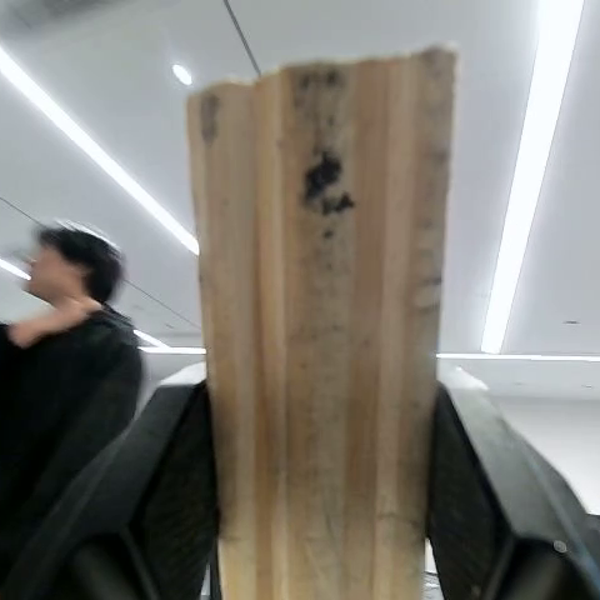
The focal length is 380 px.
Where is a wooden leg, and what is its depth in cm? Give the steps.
Pixel: (320, 249)
Opposite edges: (203, 323), (439, 323)
Size in the image = 439 - 203 = 236 px
Physical size ~ 4.5 cm
Distance = focal length * physical size / size in the image = 380 * 4.5 / 236 = 7.2 cm
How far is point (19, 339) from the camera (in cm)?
93.7
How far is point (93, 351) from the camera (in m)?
0.963
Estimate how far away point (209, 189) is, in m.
0.068
